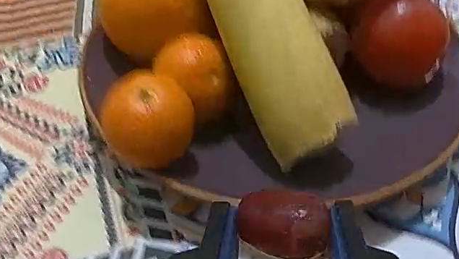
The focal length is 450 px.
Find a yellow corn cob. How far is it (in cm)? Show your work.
Position in the image: (270, 42)
Edges: (225, 49), (313, 12)
Apparent span = √((313 - 225)² + (49 - 12)²) = 95 px
True span ≈ 3.7 cm
Depth = focal length × true span / apparent span = 450 × 3.7 / 95 = 17.5 cm
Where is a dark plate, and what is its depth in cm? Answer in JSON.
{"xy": [424, 167], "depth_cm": 16.9}
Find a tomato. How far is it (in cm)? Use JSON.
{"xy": [400, 42], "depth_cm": 19.4}
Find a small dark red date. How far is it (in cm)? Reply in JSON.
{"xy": [285, 237], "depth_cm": 11.4}
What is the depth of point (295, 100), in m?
0.158
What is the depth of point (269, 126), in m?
0.163
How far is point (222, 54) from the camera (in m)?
0.181
